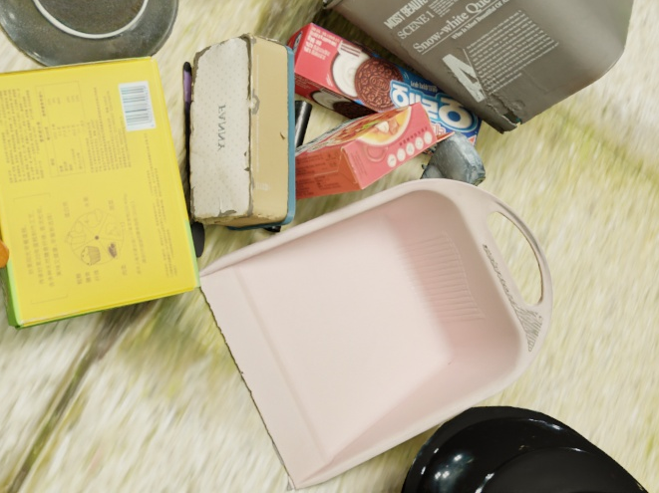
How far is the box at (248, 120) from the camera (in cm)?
82.7
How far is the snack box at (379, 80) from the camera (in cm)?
90.8
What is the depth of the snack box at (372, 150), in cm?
84.3
